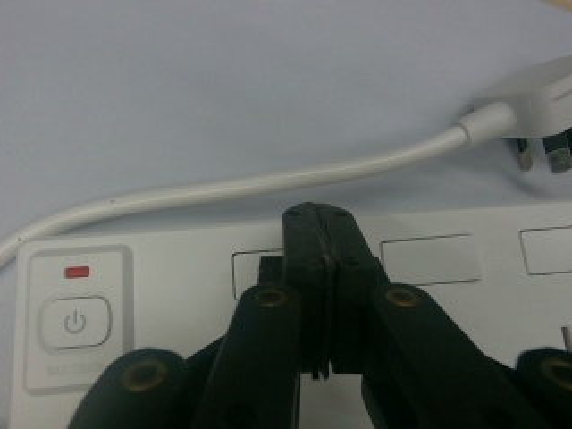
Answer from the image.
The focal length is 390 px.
Q1. The small red indicator @ column 79, row 270 is how far from the camera? Answer in inches. Number only.
A1. 4.2

Q2. Depth comparison between the white three-pin plug @ column 553, row 100 and pixel column 93, row 84: which is farther?
A2. pixel column 93, row 84

Q3. Please tell me the depth of pixel column 208, row 108 as seen from the camera. Answer in inches. Number only.
A3. 5.8

Q4. Guess how far pixel column 140, row 170 is from the lens. Answer in inches. Number only.
A4. 5.6

Q5. which one is more distant pixel column 147, row 81 or pixel column 100, row 361
A5. pixel column 147, row 81

Q6. need distance the small red indicator @ column 79, row 270 to the white three-pin plug @ column 553, row 100
Answer in inches. Number only.
A6. 5.8

Q7. Depth to pixel column 551, row 65, please. Answer in inches. Number only.
A7. 5.4

Q8. Quick one: depth of pixel column 476, row 124? Answer in inches. Number only.
A8. 5.0

